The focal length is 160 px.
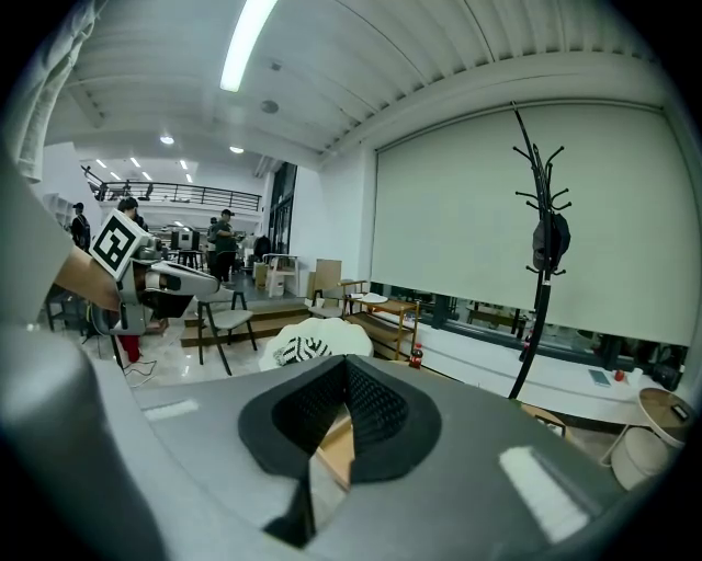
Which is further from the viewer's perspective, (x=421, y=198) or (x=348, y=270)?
(x=348, y=270)

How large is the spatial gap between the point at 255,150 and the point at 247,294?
2301mm

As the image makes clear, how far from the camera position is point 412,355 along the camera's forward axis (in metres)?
0.75

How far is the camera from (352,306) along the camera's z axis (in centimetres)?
173.8

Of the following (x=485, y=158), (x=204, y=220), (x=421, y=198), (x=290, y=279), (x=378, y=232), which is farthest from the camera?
(x=204, y=220)

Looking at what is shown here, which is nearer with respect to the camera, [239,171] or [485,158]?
[485,158]

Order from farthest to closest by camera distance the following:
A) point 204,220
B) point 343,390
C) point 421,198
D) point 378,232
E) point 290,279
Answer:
1. point 204,220
2. point 290,279
3. point 378,232
4. point 421,198
5. point 343,390

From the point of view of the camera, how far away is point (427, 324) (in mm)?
1566

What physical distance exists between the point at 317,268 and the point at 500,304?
2.34 meters

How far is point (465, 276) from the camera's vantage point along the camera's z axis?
4.061ft

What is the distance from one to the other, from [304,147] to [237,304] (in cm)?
251.1

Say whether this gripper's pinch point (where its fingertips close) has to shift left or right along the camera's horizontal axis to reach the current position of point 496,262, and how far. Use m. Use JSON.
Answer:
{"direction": "right", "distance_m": 1.169}

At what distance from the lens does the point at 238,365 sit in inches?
47.45

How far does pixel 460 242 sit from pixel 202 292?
63.99 inches

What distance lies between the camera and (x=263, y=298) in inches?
98.43

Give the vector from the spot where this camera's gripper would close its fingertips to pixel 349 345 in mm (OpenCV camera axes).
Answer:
(20, 509, 1100)

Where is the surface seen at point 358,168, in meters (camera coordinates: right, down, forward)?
(0.137, -1.349, 1.941)

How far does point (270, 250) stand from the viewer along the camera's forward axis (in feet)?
17.77

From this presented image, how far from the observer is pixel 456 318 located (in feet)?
4.99

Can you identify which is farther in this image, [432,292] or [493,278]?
[432,292]

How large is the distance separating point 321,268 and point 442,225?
176.1 cm

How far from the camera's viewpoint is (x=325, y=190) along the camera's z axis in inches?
98.79

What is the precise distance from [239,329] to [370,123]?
2.92m

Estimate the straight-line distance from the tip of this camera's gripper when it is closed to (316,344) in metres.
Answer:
1.10

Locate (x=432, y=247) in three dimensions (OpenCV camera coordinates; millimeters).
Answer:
(809, -241, 1468)

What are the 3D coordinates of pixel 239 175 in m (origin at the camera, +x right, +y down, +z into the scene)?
(-4.053, -3.635, 5.081)

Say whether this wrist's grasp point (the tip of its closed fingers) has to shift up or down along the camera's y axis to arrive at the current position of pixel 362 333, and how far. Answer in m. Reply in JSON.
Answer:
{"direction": "down", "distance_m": 0.437}
